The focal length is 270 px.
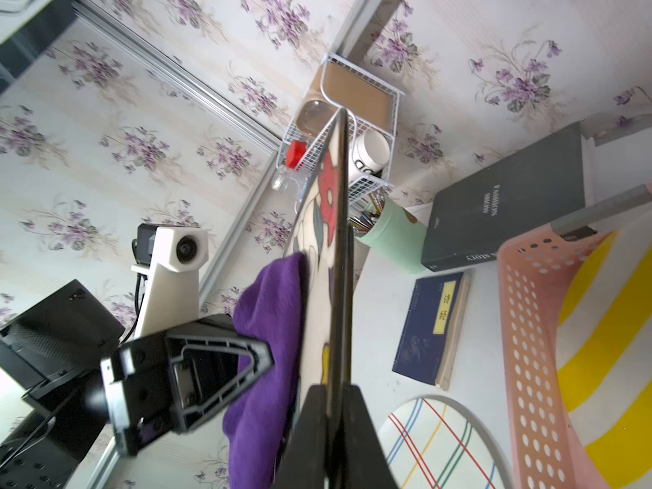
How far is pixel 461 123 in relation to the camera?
53.0cm

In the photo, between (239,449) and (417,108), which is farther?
(417,108)

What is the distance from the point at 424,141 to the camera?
609 mm

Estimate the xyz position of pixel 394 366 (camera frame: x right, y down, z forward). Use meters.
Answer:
(0.136, 0.224, 0.541)

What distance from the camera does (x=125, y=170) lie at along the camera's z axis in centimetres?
67.8

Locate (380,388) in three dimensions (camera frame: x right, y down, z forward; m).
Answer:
(0.111, 0.270, 0.553)

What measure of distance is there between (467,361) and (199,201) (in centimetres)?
69.9

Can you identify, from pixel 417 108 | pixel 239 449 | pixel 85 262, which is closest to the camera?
pixel 239 449

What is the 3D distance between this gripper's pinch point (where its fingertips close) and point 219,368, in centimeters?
14.1

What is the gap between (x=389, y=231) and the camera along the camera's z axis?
1.845 feet

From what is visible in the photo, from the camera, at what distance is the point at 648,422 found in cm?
22.6

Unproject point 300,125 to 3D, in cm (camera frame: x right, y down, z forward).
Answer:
(-4.9, -21.6, 53.2)

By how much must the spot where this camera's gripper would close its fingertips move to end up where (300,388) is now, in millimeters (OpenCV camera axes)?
(-17, 30, 69)

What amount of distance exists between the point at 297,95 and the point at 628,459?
0.735 meters

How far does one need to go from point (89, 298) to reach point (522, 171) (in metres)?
0.582

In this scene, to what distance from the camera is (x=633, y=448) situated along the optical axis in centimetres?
22.9

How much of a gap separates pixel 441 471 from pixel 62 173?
90.7 centimetres

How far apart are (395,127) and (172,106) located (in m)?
0.604

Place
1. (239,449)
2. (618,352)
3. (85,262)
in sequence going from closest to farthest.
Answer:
1. (239,449)
2. (618,352)
3. (85,262)

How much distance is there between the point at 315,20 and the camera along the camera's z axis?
491 millimetres

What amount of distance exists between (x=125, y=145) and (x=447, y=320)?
2.677 ft

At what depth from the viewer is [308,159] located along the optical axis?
2.056ft

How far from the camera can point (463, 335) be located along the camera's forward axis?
44.4cm

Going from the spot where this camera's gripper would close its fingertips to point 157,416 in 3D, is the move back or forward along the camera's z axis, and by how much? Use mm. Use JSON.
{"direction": "forward", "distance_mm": 90}

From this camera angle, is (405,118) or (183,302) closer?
(183,302)

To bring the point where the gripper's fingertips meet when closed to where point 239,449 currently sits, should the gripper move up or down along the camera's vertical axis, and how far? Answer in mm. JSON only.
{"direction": "down", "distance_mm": 68}

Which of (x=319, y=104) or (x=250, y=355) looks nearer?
(x=250, y=355)
